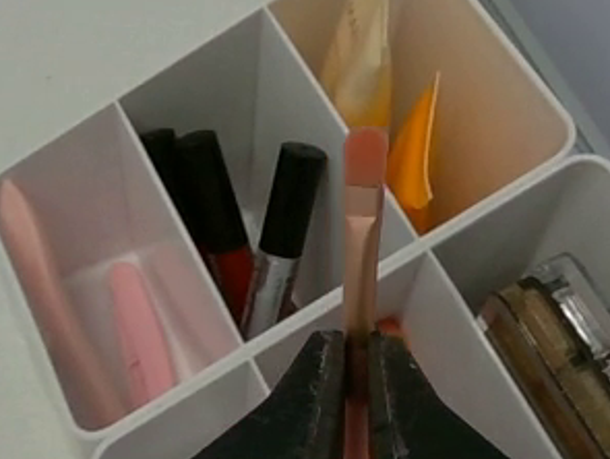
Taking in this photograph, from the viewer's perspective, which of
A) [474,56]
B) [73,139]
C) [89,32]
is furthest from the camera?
[89,32]

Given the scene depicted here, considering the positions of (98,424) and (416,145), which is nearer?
(416,145)

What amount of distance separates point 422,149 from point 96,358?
12.9 centimetres

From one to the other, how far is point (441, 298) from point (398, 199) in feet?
0.102

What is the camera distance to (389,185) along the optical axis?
23.1cm

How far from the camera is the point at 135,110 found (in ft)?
0.856

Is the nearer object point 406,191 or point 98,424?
point 406,191

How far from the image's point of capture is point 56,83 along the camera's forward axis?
36.8 cm

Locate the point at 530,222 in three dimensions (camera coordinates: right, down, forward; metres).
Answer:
(0.063, -0.002, 0.226)

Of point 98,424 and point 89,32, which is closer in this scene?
point 98,424

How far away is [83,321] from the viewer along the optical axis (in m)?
0.307

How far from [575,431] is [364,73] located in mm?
107

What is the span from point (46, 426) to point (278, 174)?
0.127 m

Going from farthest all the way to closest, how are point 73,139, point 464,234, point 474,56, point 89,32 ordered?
point 89,32 → point 73,139 → point 474,56 → point 464,234

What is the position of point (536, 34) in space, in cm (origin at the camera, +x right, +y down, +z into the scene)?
(13.1, -11.0, 45.3)

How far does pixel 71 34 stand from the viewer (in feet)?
1.259

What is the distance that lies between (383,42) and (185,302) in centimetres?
12.3

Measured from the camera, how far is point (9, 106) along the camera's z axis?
35.8 centimetres

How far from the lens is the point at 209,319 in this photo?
238 mm

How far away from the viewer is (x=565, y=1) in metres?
0.434

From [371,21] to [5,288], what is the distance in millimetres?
178

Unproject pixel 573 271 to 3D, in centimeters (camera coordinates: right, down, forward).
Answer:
(6.5, 1.0, 19.2)

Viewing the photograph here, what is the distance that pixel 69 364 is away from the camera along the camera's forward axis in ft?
0.853
